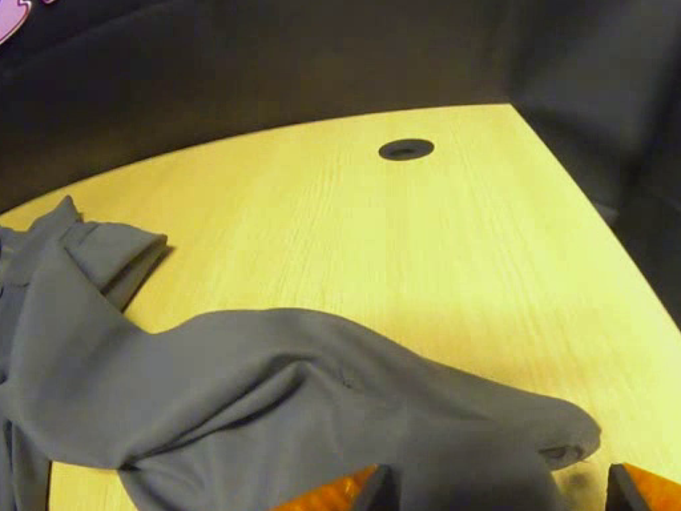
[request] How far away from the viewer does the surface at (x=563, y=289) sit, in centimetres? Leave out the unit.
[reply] 19.9
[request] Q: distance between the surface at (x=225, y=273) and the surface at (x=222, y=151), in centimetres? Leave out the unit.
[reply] 26.1
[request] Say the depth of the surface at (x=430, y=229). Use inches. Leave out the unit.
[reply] 10.5
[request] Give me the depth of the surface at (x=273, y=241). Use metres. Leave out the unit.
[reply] 0.291
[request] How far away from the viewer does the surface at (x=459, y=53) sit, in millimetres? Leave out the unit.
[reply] 401
